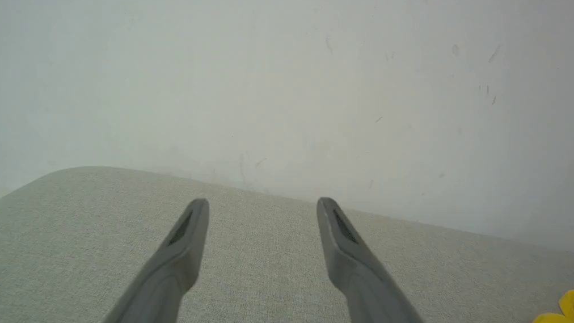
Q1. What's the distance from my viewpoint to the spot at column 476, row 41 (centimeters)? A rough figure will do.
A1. ~46 cm

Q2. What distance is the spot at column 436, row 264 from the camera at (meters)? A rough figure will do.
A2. ~0.34 m

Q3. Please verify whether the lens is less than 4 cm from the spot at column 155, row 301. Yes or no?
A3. no

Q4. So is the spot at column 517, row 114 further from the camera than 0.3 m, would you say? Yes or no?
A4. yes

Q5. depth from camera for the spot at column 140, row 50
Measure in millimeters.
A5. ~499 mm

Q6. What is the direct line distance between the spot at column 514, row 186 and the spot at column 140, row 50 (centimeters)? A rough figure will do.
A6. ~76 cm

